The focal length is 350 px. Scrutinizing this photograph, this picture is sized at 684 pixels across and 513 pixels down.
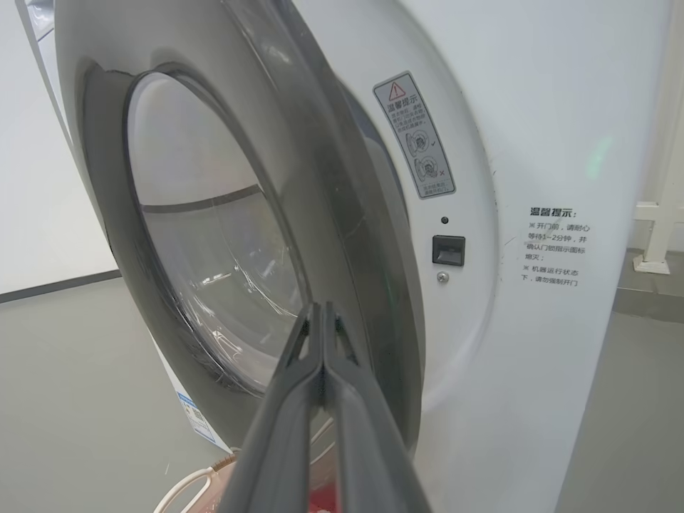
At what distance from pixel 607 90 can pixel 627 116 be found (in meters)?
0.016

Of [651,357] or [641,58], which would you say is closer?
[641,58]

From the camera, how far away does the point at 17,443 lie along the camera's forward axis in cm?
73.1

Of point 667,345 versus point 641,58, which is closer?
point 641,58

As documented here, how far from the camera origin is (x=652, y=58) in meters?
0.172

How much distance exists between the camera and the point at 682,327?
0.802 metres

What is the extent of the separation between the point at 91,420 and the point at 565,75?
1074 mm

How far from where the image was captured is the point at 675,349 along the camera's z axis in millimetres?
743

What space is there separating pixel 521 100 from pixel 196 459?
760 millimetres

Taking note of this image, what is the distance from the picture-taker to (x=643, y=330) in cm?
81.1

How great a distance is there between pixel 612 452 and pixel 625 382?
0.181 meters

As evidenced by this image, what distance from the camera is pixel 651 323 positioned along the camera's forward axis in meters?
0.826

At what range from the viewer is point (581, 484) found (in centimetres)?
51.6

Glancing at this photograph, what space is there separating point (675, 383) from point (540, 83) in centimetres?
77.3

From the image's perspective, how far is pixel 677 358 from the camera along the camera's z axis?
72.1 cm

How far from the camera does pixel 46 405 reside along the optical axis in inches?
33.24

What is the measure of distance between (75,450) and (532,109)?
101.2 cm

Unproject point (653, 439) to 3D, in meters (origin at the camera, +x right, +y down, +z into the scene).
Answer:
(0.503, 0.297, 0.567)

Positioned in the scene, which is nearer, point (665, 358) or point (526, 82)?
point (526, 82)

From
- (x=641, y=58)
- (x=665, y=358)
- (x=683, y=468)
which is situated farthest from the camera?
(x=665, y=358)

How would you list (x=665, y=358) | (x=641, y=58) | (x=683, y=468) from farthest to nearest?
(x=665, y=358), (x=683, y=468), (x=641, y=58)

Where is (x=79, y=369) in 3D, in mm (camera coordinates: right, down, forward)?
(-834, 356, 1004)

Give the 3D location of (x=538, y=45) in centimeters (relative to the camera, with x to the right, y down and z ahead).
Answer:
(9.9, -10.7, 19.2)
